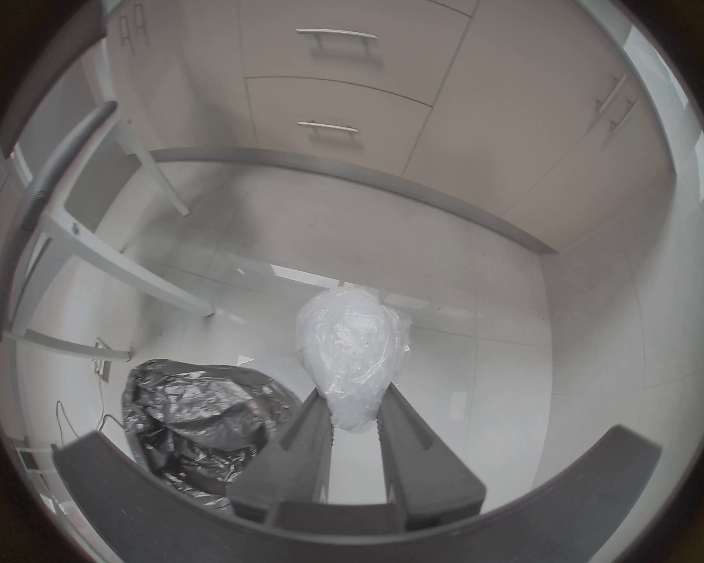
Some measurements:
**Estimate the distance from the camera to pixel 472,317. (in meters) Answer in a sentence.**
From the viewpoint of this photo, pixel 472,317 is 0.519 metres away.

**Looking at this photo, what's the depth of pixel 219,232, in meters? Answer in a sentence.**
Relative to the camera, pixel 219,232 sits at a depth of 0.490 metres.

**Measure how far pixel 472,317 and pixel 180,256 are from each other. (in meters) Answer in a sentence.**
A straight line from pixel 472,317 to pixel 180,256 would be 0.903 metres long.

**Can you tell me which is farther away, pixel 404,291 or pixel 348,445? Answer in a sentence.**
Of pixel 404,291 and pixel 348,445, the more remote from the camera is pixel 404,291.

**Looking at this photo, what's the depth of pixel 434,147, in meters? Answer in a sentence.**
Along the camera's viewing axis, pixel 434,147 is 0.402 metres out.

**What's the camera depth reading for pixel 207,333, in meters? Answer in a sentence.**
The distance from the camera to pixel 207,333 comes out to 0.391 metres.

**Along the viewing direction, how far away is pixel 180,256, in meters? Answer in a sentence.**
The camera sees pixel 180,256 at a depth of 0.444 metres.

